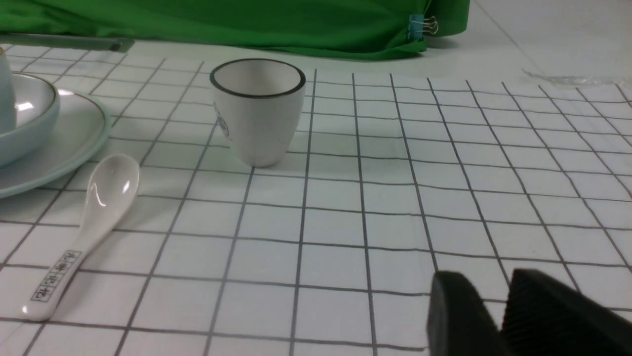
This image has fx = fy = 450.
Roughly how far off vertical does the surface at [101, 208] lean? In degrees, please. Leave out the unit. 76
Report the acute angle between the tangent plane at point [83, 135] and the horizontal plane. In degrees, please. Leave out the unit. 17
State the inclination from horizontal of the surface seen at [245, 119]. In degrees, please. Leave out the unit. 77
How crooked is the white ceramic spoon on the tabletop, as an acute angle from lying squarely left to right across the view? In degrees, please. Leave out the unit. 85
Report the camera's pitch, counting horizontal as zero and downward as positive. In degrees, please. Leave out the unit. 36
